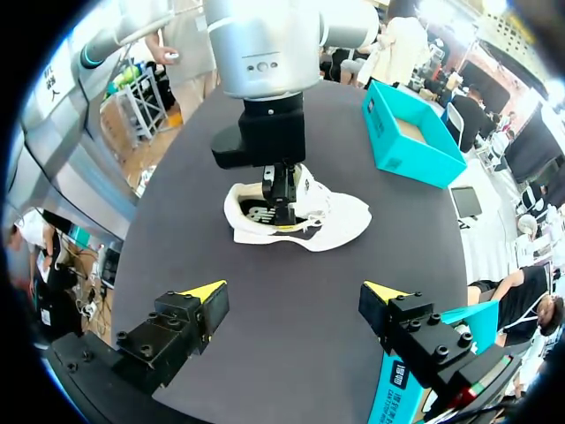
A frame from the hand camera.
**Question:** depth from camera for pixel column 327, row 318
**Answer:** 315 mm.

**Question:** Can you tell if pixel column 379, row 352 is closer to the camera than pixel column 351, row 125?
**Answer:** Yes.

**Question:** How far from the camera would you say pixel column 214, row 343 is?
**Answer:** 270 mm.

